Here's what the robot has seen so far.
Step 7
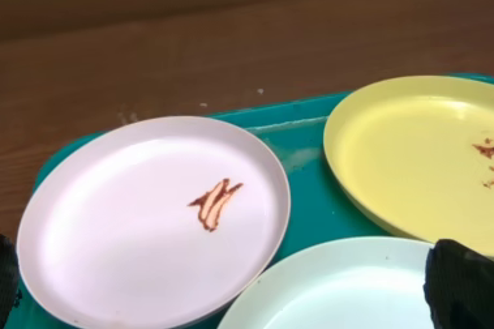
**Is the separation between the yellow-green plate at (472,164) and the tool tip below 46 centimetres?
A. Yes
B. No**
A

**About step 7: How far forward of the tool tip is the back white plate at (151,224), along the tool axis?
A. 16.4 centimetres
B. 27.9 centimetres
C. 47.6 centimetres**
A

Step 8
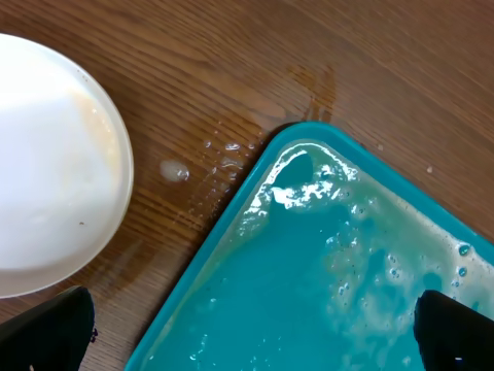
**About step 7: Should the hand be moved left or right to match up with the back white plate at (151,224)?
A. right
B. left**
B

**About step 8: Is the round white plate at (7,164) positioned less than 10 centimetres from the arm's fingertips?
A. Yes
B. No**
B

